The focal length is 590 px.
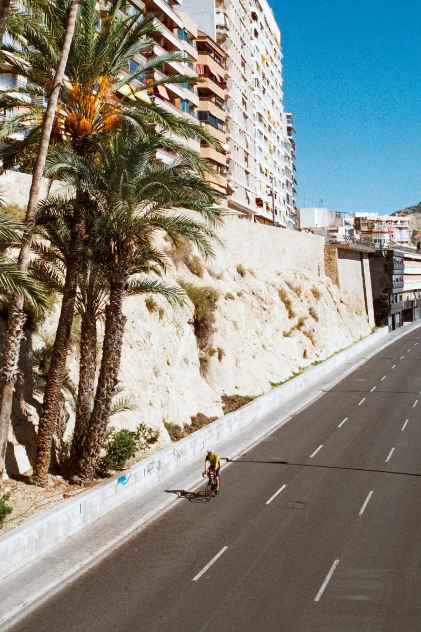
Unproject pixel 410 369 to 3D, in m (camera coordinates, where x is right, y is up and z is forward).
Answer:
(14.25, -3.80, 42.09)

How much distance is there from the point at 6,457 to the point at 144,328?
9.12 metres

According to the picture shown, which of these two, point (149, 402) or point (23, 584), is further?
point (149, 402)

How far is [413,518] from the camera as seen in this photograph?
1483 cm

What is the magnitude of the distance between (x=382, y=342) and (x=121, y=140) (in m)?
47.8

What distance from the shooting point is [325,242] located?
59.4 metres

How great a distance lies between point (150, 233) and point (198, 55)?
149 feet

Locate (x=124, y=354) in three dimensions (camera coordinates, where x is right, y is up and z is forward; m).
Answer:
(-3.23, -1.46, 22.31)

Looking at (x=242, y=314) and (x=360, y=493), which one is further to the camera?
(x=242, y=314)

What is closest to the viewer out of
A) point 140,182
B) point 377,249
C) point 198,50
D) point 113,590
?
point 113,590

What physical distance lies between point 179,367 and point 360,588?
620 inches

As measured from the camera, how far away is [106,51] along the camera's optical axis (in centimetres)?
1633

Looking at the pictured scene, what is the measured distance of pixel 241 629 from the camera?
32.1ft

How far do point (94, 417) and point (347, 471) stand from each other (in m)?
8.42

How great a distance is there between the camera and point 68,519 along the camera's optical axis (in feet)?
45.9

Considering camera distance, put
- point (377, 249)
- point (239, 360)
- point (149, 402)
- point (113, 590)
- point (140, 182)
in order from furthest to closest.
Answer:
1. point (377, 249)
2. point (239, 360)
3. point (149, 402)
4. point (140, 182)
5. point (113, 590)

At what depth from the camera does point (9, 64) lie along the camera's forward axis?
1727 centimetres

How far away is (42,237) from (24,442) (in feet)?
19.4

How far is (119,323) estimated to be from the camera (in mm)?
16953

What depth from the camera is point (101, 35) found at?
53.7 feet

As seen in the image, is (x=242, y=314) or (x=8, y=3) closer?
(x=8, y=3)

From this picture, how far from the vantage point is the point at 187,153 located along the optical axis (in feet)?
55.1

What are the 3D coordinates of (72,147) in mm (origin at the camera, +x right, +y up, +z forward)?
(-3832, 4697, 16469)
